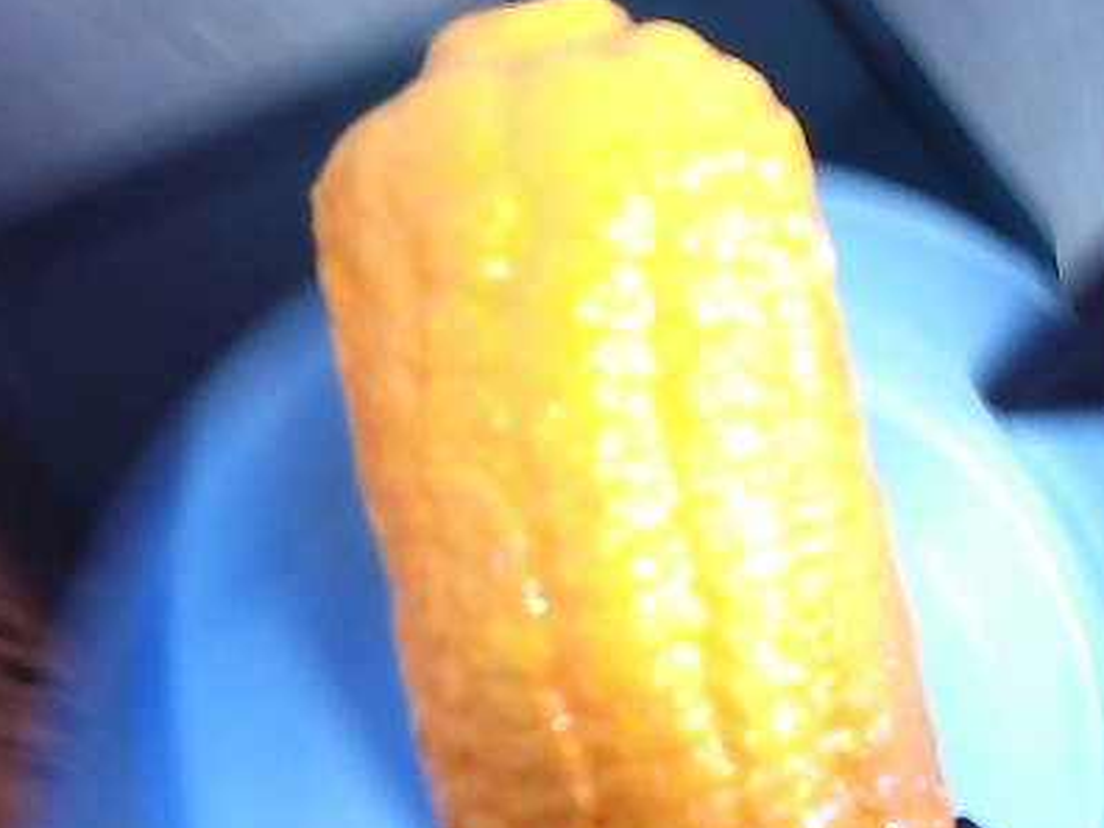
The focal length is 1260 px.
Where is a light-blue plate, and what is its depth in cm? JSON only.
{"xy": [243, 804], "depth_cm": 24.2}
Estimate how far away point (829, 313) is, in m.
0.095
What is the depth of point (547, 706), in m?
0.091
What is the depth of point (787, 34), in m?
0.386
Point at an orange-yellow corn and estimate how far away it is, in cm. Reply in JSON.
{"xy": [578, 274], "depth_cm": 8.6}
